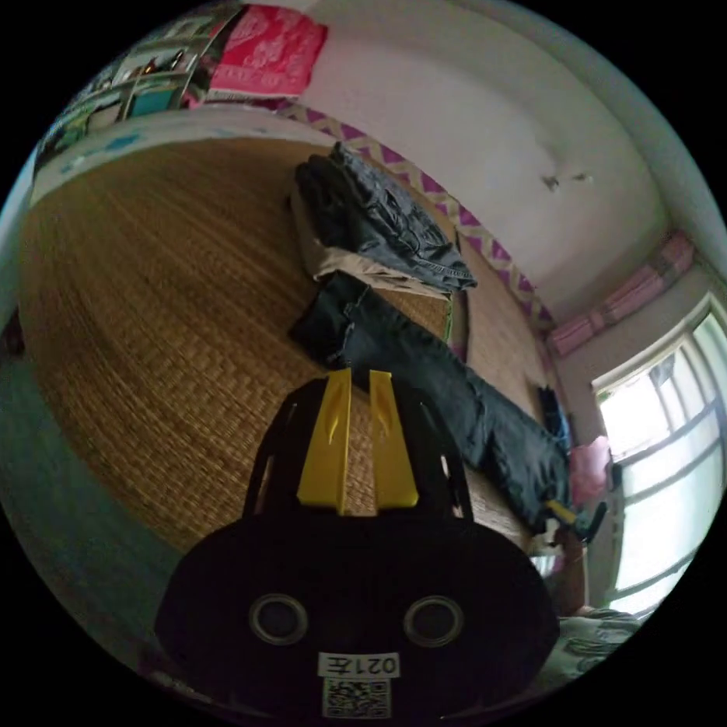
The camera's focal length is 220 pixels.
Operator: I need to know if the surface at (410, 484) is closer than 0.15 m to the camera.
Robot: yes
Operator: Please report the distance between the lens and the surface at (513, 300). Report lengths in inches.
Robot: Its depth is about 70.5 in.
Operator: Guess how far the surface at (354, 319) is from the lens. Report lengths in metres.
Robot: Looks like 0.342 m.
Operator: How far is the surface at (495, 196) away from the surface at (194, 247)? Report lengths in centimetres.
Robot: That's roughly 239.0 cm.
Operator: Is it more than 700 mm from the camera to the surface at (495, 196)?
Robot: yes
